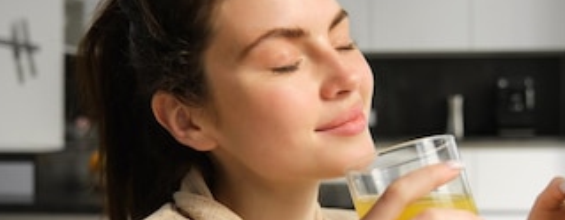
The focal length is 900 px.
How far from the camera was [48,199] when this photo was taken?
11.0ft

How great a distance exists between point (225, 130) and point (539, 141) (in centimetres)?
456

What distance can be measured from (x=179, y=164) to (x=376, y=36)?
4554 millimetres

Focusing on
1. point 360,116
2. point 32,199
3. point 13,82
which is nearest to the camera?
point 360,116

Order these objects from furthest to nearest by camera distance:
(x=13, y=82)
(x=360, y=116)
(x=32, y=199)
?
(x=13, y=82)
(x=32, y=199)
(x=360, y=116)

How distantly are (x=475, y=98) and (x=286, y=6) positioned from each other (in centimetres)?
519

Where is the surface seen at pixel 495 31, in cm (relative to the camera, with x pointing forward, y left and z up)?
(547, -131, 49)

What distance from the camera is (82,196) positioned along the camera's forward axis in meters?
3.52

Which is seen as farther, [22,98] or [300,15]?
[22,98]

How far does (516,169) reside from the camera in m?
5.14

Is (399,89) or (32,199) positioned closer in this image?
(32,199)

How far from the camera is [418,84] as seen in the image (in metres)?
5.98

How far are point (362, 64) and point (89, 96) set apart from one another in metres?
0.38

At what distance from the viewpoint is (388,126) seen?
19.8ft

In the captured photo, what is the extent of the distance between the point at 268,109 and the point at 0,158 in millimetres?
2936

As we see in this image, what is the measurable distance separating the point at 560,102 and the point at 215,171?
516cm

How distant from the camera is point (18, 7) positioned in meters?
5.21

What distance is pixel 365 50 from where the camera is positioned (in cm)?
563

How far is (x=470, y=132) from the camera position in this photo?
19.5 ft

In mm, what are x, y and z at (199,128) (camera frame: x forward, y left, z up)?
(976, 89, -20)

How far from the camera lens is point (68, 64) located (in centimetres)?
576

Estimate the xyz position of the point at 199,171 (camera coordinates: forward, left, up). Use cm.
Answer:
(102, 9, -7)

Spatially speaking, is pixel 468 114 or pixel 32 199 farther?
pixel 468 114
